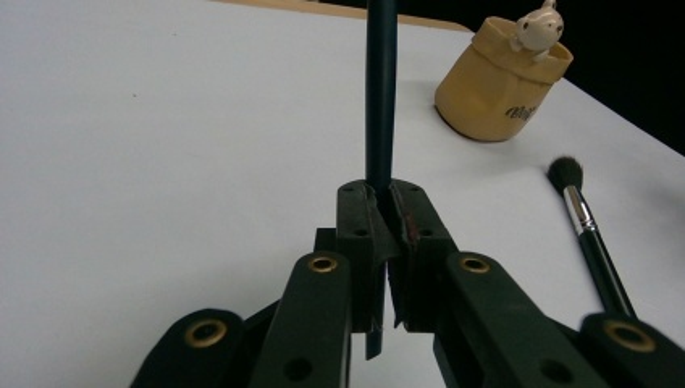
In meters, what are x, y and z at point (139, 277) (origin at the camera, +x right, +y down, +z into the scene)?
(-0.076, 0.031, 0.131)

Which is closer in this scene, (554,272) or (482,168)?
(554,272)

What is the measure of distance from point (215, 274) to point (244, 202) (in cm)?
4.2

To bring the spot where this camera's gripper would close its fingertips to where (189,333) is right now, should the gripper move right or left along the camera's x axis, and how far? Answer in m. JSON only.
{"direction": "left", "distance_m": 0.034}

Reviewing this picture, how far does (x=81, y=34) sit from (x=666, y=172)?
0.556m

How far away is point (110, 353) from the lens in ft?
0.365

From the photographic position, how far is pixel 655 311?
213 mm

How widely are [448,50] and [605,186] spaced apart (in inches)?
9.70

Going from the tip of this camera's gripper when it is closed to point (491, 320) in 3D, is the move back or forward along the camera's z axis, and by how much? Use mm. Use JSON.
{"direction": "back", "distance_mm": 57}

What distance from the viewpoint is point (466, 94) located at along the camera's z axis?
27.7cm

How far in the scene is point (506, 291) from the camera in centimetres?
6.4

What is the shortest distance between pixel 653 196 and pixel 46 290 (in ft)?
1.469

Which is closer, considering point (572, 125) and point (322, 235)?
point (322, 235)

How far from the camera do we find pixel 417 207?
9.1cm

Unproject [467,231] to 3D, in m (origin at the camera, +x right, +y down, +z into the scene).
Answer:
(0.075, 0.022, 0.210)

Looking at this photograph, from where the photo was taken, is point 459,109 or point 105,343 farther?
point 459,109

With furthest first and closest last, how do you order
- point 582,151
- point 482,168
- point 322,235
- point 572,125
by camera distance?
point 572,125
point 582,151
point 482,168
point 322,235

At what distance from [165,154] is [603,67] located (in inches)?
29.18

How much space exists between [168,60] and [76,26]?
62 mm

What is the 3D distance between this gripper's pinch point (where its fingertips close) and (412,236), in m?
0.035

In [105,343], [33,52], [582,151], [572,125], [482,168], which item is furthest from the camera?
[572,125]

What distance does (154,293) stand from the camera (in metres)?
0.128

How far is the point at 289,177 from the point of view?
0.196 metres

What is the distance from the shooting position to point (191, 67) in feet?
0.795

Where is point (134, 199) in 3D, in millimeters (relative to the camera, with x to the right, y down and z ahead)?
(-92, 2, 154)

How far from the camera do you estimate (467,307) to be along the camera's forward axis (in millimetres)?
62

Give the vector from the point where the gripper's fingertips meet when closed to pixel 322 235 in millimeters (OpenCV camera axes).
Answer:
(-15, 3, -25)
